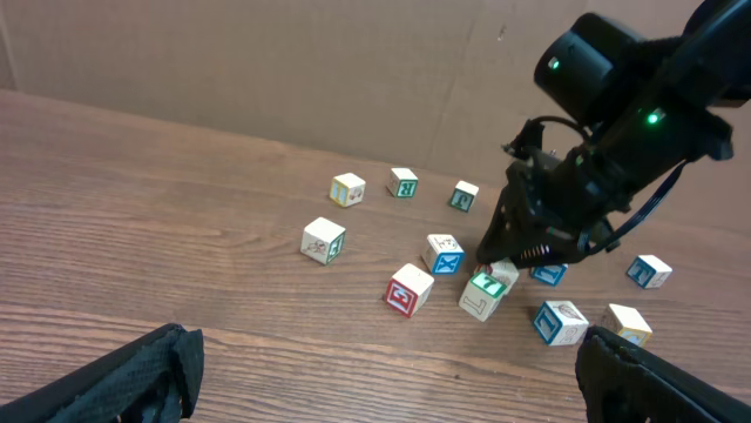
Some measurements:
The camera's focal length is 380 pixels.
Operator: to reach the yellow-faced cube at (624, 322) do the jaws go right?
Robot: Yes
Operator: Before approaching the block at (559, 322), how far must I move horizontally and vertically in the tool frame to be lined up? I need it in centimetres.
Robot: To center the block at (559, 322) on the tool axis, the gripper moves 16.3 centimetres right and 16.4 centimetres down.
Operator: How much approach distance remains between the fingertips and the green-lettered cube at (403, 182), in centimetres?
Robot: Close to 40.8 centimetres.
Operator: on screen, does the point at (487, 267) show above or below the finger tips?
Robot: In the photo, the point at (487, 267) is above the finger tips.
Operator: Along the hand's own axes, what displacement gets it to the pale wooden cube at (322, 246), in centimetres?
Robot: The TCP reaches the pale wooden cube at (322, 246) after a tool-frame translation of 5.1 centimetres left, 11.5 centimetres down and 24.0 centimetres forward.
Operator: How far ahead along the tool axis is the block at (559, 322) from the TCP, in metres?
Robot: I'd say 0.191 metres.
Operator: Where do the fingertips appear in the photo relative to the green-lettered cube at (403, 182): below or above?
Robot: The fingertips appear below the green-lettered cube at (403, 182) in the photo.
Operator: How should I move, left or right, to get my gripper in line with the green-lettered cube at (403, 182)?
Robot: Right!
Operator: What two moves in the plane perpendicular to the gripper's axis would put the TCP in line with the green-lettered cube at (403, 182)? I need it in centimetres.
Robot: It's 3.5 centimetres right and 11.7 centimetres down.
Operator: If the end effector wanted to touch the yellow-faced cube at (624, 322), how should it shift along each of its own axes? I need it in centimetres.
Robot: Move the gripper 23.4 centimetres right, 17.7 centimetres down and 20.4 centimetres forward.
